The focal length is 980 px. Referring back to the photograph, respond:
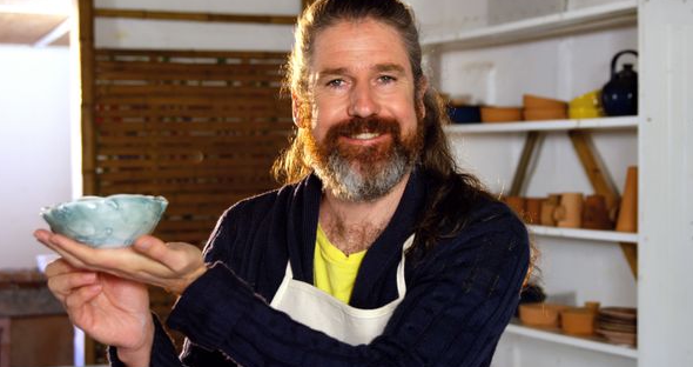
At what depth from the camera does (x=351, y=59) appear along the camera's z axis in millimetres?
1852

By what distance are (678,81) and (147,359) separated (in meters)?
2.65

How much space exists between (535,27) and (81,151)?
7.75 feet

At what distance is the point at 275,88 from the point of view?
539 centimetres

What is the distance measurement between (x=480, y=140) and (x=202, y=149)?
4.87 feet

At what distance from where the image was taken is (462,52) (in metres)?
5.26

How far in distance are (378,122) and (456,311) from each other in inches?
17.6

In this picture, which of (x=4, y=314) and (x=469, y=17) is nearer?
(x=469, y=17)

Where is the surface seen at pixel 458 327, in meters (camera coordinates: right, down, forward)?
(0.18, 0.22, 1.53)

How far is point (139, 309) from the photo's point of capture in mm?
1608

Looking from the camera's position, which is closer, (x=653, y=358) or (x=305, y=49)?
(x=305, y=49)

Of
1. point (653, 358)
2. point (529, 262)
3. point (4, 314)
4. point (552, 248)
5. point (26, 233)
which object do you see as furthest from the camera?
point (26, 233)

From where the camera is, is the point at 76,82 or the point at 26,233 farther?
the point at 26,233

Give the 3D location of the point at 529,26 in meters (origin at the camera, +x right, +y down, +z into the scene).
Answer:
(0.80, -0.69, 4.28)

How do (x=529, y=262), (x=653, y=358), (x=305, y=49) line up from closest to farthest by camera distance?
(x=529, y=262) → (x=305, y=49) → (x=653, y=358)

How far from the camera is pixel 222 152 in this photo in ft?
17.4

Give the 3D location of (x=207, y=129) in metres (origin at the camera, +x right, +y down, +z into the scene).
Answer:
(-0.75, -0.29, 5.27)

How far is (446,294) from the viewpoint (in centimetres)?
156

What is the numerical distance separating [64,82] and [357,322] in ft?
26.1

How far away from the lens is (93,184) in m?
5.04

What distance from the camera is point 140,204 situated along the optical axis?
1340mm

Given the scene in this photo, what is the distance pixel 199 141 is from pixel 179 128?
126 mm

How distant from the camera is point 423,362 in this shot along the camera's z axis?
1.48 metres
